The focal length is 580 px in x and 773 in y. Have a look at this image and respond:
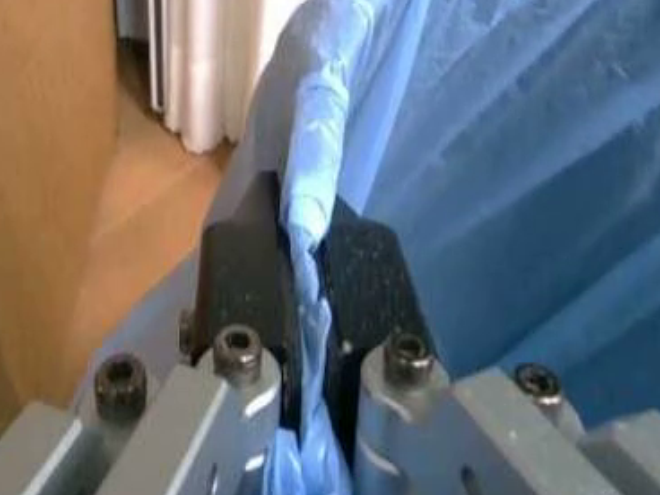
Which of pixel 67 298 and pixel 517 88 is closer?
pixel 517 88

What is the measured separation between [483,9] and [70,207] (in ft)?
1.377

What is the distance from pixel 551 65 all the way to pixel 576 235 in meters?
0.061

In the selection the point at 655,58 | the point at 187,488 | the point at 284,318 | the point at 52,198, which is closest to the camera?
the point at 187,488

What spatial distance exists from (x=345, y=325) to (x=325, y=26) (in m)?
0.054

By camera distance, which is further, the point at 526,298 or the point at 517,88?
the point at 526,298

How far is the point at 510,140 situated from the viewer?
216mm

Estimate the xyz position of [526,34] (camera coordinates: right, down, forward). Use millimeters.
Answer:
(60, -50, 190)

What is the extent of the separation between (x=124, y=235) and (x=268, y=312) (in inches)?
20.86

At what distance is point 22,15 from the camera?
0.363m

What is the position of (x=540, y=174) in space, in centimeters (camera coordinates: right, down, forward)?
(7.5, -2.0, 22.5)

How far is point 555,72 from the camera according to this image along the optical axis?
0.202 metres

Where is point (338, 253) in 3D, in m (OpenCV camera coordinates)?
(0.001, 0.001, 0.106)

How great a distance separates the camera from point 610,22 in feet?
0.637

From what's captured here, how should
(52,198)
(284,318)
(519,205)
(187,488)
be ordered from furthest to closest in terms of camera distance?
(52,198) > (519,205) > (284,318) > (187,488)

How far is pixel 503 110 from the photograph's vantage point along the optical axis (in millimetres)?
207

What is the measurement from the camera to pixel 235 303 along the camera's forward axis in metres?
0.095

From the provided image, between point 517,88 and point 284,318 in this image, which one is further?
point 517,88

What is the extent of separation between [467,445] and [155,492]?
0.039 m

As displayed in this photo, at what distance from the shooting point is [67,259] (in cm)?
50.0

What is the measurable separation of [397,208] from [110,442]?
0.151 metres

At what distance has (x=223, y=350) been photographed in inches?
3.36

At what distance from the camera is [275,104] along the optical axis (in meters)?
0.136
